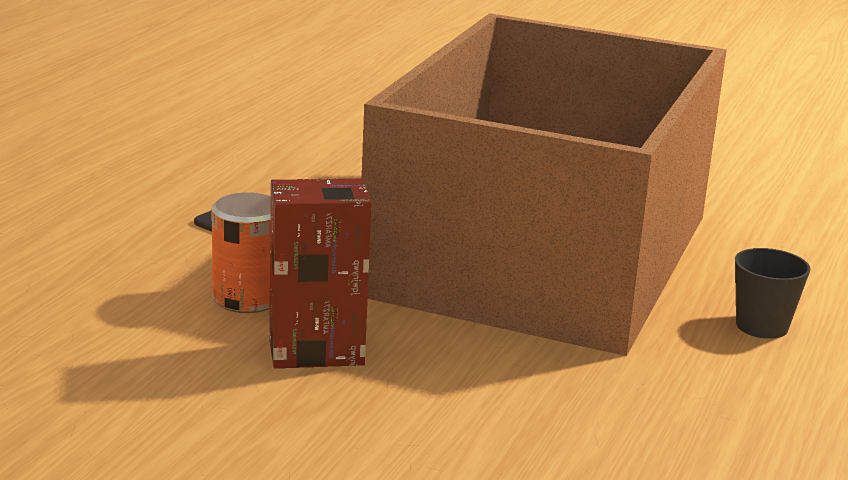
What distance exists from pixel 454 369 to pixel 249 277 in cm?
23.8

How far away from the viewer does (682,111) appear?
4.989ft

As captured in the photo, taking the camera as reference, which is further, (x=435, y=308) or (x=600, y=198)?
(x=435, y=308)

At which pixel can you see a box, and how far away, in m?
(319, 272), 1.390 m

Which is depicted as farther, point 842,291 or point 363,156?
point 842,291

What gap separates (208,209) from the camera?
5.822 feet

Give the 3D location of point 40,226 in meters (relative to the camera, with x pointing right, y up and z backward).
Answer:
(-0.449, 0.016, -1.703)

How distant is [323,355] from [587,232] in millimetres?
289

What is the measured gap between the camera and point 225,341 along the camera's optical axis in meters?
1.472

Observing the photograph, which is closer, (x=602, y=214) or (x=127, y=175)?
(x=602, y=214)

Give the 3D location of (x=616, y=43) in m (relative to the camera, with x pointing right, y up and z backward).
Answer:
(0.234, 0.239, -1.773)

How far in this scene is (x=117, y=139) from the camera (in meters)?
1.975

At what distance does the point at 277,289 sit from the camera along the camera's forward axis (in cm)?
139.0

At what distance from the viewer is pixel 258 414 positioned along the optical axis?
1.347 meters

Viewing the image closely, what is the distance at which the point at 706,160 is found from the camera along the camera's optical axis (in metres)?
1.762

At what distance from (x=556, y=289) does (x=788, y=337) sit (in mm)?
263

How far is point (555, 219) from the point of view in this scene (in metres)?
1.460

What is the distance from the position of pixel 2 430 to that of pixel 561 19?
1592mm
